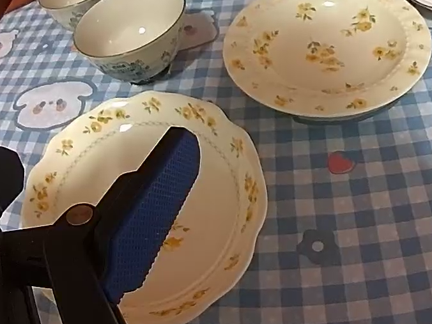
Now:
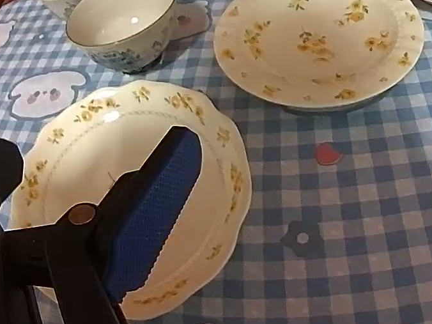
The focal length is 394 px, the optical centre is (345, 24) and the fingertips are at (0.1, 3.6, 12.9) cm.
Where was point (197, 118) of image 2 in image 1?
[209, 128]
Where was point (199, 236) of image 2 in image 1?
[217, 246]
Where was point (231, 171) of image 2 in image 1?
[246, 181]
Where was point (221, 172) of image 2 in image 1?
[235, 182]
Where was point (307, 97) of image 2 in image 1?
[318, 107]
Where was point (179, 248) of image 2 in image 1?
[194, 258]
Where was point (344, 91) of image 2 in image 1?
[355, 101]
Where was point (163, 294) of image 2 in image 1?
[182, 305]
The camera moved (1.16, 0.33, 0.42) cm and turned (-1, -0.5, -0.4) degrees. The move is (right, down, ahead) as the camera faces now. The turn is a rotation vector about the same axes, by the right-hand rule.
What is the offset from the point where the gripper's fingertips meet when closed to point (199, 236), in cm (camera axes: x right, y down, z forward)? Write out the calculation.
Match in image 1: (217, 246)
Lens distortion: too large to triangulate
Estimated depth ≈ 23.5 cm
Right of the camera ≈ -10.3 cm
Down from the camera ≈ 14.9 cm
Offset = (right, down, depth) - fingertips = (-10.3, 14.9, 23.5) - (0.1, 3.6, 12.9) = (-10.4, 11.3, 10.6) cm
Would closing now pinch that exact spot? no
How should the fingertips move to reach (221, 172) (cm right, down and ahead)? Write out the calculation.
Match in image 1: (235, 182)
Lens distortion: too large to triangulate
Estimated depth ≈ 27.2 cm
Right of the camera ≈ -9.3 cm
Down from the camera ≈ 11.2 cm
Offset = (right, down, depth) - fingertips = (-9.3, 11.2, 27.2) - (0.1, 3.6, 12.9) = (-9.4, 7.6, 14.3) cm
Would closing now pinch that exact spot? no
